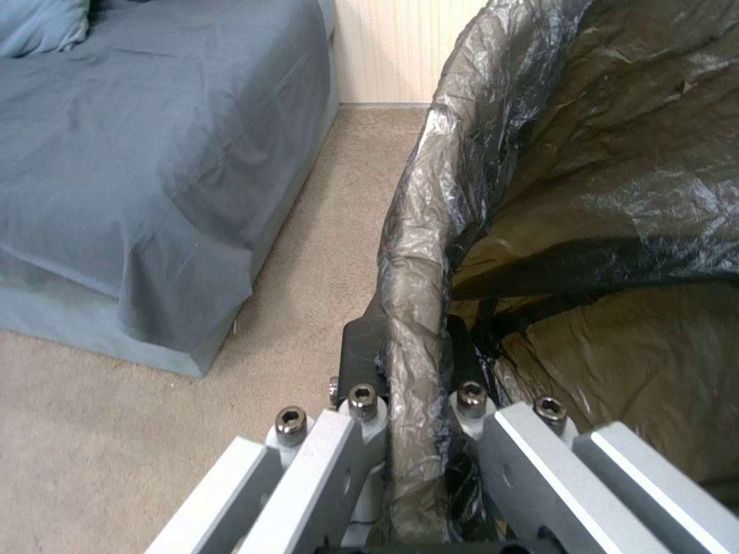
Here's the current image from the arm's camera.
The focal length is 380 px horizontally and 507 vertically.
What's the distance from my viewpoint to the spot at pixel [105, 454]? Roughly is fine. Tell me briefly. Maybe 63 centimetres.
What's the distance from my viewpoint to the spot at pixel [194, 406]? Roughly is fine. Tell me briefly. Maybe 66 centimetres.
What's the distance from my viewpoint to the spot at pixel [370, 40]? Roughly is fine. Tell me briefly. Maybe 102 centimetres.
